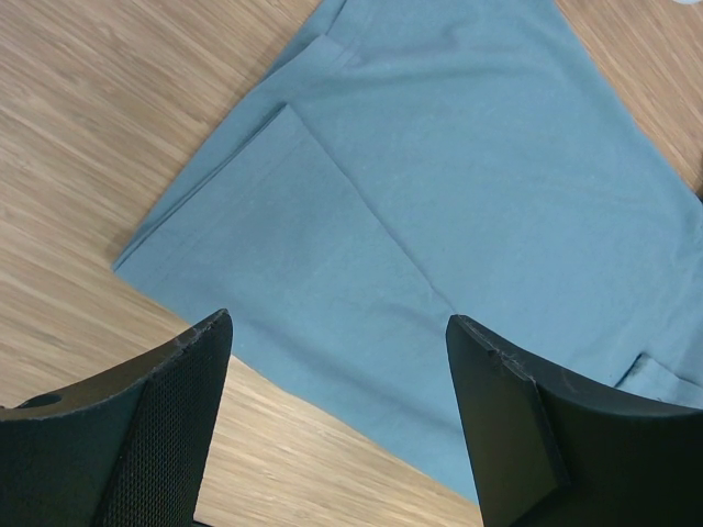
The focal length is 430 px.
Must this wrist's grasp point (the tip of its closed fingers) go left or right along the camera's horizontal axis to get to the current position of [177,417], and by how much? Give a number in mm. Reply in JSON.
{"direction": "left", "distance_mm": 36}

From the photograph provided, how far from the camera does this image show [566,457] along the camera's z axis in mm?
70

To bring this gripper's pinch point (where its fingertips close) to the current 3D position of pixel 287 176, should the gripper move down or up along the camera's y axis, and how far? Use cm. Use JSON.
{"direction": "up", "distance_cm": 7.9}

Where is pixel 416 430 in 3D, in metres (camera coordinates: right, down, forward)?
(0.054, 0.139, 0.363)

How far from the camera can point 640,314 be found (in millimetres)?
430

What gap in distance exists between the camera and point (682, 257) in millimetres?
438

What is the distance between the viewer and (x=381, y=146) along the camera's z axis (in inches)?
12.27

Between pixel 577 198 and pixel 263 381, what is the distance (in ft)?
1.009

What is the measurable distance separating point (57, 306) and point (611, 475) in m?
0.295

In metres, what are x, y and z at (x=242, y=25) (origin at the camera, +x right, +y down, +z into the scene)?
(-0.069, -0.151, 0.269)

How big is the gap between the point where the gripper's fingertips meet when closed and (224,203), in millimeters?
167

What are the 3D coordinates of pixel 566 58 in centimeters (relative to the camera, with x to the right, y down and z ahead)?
(17.6, -17.1, 35.2)

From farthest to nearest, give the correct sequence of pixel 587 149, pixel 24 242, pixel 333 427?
pixel 587 149
pixel 333 427
pixel 24 242

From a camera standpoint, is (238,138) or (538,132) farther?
(538,132)

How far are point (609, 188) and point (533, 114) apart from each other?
0.109 m

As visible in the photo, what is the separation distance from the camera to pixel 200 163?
0.273m

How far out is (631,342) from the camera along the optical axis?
1.415 feet

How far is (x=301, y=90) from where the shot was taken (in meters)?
0.287

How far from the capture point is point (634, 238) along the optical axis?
1.346 feet

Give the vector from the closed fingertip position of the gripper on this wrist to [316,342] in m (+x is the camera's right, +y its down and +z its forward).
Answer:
(-0.023, 0.038, 0.171)

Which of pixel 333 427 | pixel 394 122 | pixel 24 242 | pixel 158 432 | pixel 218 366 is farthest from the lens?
pixel 333 427

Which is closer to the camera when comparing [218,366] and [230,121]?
[218,366]

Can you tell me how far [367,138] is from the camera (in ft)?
1.008

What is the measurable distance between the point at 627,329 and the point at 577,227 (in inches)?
5.11

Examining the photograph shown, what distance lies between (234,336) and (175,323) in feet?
0.130

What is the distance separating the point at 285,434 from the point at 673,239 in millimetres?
418

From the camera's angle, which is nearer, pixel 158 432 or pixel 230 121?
pixel 158 432
